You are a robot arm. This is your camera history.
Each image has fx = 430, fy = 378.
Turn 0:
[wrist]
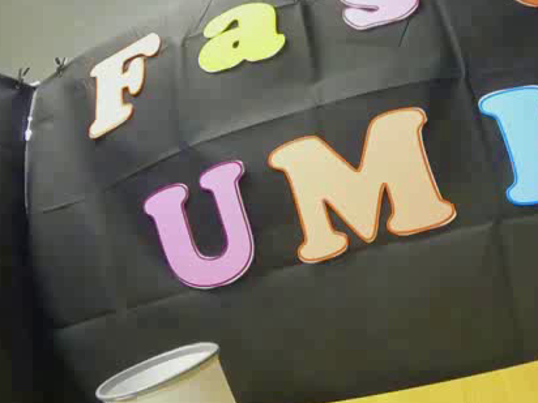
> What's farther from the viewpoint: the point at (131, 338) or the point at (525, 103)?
The point at (131, 338)
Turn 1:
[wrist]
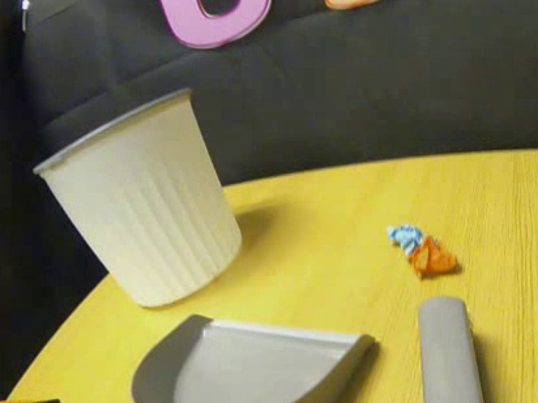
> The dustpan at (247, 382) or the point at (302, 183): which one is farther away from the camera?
The point at (302, 183)
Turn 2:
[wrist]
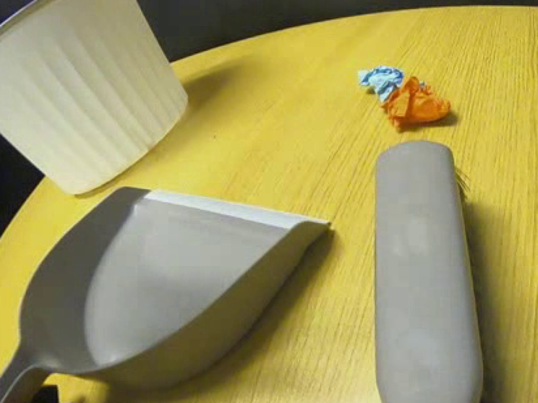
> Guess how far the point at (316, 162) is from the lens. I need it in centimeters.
29.4 cm
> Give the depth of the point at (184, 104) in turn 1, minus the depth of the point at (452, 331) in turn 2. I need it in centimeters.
43.4 cm
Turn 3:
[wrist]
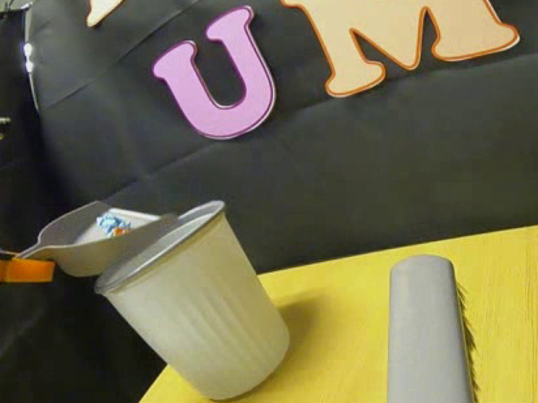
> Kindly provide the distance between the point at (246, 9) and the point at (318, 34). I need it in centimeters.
21.0 cm
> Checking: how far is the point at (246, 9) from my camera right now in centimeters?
92.8 cm
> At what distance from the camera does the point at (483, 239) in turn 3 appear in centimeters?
73.7 cm
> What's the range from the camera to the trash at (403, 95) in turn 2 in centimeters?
27.6 cm
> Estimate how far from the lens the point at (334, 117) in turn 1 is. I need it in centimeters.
89.3 cm
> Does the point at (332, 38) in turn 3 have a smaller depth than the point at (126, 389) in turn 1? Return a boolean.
False
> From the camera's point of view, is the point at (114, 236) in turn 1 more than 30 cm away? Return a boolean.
True
